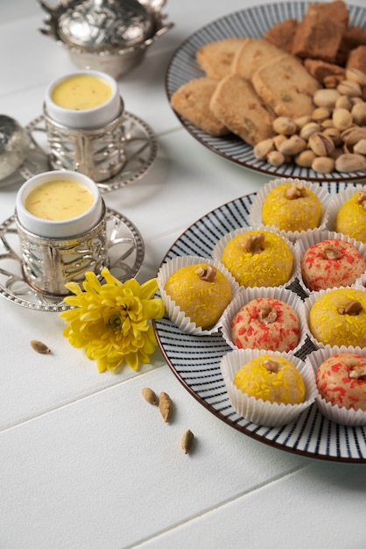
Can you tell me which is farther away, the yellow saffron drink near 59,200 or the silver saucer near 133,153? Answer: My answer is the silver saucer.
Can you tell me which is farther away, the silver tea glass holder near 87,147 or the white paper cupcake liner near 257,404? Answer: My answer is the silver tea glass holder.
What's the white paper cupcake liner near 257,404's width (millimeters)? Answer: It's about 59 millimeters across.
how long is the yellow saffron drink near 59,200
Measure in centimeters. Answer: Roughly 5.0 centimeters at its longest.
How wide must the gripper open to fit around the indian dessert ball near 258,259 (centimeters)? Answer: About 5.1 centimeters, judging by the image.
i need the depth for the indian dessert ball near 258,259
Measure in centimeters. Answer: I'd estimate 83.6 centimeters.
